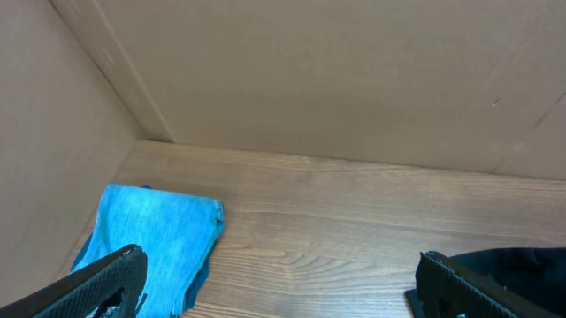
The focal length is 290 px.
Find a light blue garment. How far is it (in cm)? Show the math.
Pixel: (165, 221)
Edge pixels: (95, 225), (200, 267)
Size in pixels = √((200 − 95)² + (267 − 225)²) = 113 px
True size ≈ 21.6 cm
Distance = focal length × true size / size in pixels = 290 × 21.6 / 113 = 55.4 cm
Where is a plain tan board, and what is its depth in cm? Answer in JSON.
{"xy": [69, 129], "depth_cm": 59.8}
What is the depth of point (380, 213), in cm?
64.6
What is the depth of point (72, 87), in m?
0.590
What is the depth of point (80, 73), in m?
0.604
